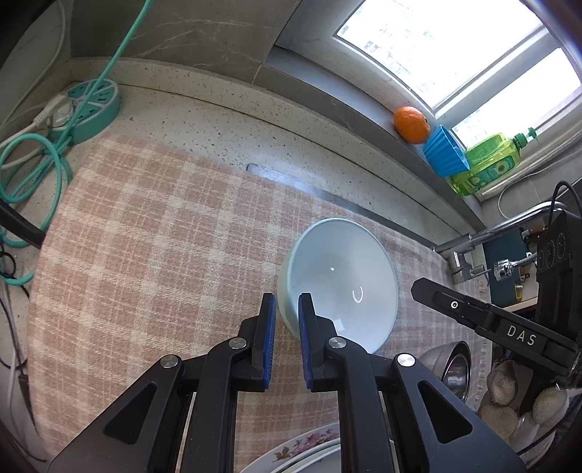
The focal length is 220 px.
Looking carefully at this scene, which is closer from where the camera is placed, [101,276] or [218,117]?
[101,276]

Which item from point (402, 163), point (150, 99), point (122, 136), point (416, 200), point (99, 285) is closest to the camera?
point (99, 285)

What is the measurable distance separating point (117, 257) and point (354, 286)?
0.657 ft

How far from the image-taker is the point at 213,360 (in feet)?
0.216

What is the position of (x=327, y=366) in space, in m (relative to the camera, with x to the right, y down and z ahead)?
(0.014, 0.044, 0.069)

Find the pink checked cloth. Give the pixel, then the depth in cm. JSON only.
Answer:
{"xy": [146, 226], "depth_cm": 15.8}

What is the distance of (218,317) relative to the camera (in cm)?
16.2

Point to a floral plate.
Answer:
[309, 449]

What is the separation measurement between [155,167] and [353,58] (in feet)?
1.230

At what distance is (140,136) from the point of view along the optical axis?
211mm

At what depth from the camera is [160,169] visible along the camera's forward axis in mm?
180

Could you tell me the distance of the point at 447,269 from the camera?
368mm

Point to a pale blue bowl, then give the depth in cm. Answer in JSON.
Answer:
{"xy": [340, 280], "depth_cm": 18.3}

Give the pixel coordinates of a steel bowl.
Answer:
(453,368)

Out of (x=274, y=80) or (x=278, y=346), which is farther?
(x=274, y=80)

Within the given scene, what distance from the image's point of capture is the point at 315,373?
0.066 metres

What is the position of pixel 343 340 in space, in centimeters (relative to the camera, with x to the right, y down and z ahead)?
(2.2, 3.8, 7.9)

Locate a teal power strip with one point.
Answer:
(93, 106)

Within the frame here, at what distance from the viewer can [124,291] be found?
13.4 cm

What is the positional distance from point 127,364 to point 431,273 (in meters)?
0.430

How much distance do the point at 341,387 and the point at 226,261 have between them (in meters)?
0.143

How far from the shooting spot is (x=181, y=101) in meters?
0.254
